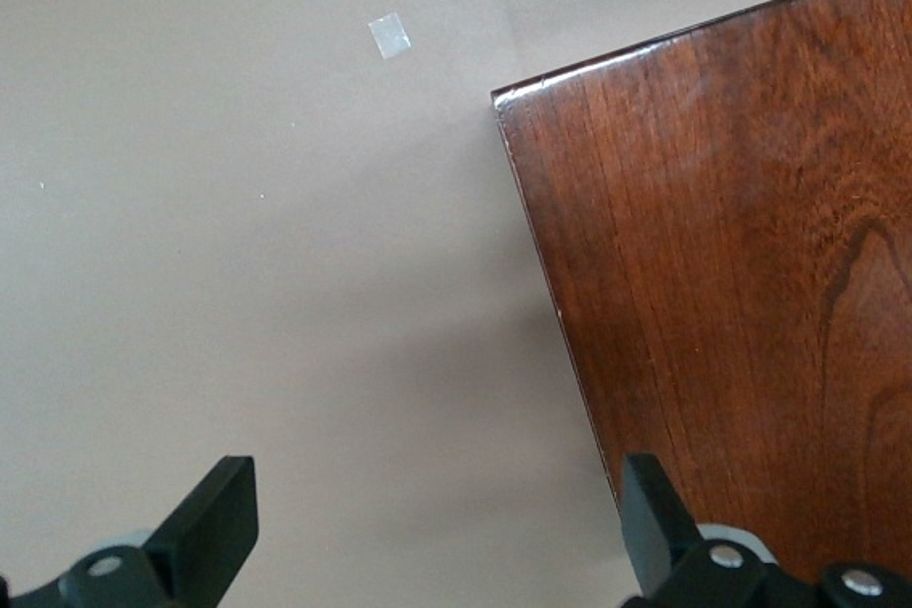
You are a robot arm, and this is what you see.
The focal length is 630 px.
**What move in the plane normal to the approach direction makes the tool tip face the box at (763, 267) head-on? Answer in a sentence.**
You'd go 148mm to the right and 37mm up.

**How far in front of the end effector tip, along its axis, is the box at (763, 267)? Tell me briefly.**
Close to 142mm.

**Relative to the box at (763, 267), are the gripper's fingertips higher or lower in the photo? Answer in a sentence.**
The gripper's fingertips are lower in the photo.

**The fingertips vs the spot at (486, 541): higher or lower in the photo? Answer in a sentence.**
In the photo, the fingertips appear higher than the spot at (486, 541).

